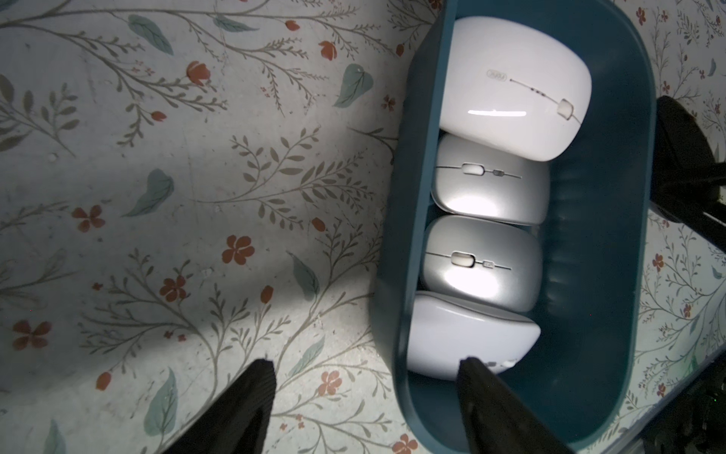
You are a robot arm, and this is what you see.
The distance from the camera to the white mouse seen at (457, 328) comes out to 15 cm.
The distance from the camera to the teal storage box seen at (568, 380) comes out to 17 cm.
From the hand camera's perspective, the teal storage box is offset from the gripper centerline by 7 cm down.
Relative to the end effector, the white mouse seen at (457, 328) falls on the right.
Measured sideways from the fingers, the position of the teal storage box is 14 cm right.
